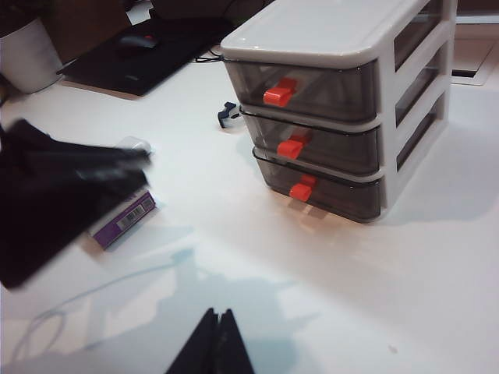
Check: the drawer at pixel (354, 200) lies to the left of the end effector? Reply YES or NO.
NO
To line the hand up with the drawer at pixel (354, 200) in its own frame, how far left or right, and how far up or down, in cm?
9.1 cm right and 8.8 cm down
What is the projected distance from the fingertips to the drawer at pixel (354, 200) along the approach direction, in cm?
19.2 cm
